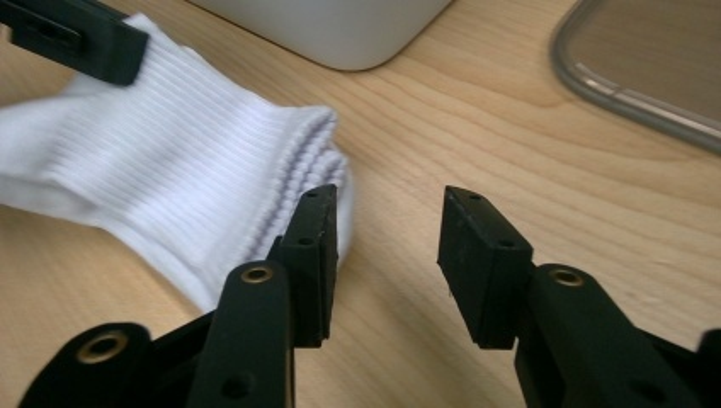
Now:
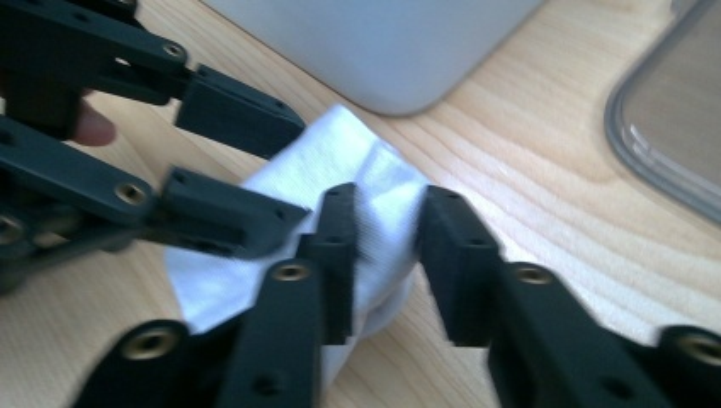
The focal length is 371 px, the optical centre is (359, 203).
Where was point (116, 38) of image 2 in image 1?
moved
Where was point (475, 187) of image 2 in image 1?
[433, 123]
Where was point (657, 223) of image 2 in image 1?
[603, 135]
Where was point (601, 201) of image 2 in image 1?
[550, 122]
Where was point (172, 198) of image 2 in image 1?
moved
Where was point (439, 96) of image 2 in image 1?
[396, 49]
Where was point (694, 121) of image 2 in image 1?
[633, 47]
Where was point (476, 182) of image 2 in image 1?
[434, 118]
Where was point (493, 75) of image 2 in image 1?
[447, 29]
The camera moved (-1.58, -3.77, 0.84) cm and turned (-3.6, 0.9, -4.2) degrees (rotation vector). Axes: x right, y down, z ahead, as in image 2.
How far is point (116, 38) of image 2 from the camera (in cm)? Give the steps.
In image 1: it moved, so can't triangulate
Estimated depth ~ 9.7 cm
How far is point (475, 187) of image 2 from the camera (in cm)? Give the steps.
In image 1: (433, 123)
Lens distortion: small
Without the rotation = (433, 123) rotated by (3.6, -0.9, 4.2) degrees = (435, 104)
Parallax in y = 104 - 187 = -83 px
Pixels from centre = 104 - 203 = -99 px
Depth = (focal length * move down - pixels from centre * move ahead) / parallax = (371 * (-3.77) - (-99) * 0.84) / (-83) = (-1398.67 - (-83.16)) / (-83) = -1315.51 / (-83) = 15.8 cm
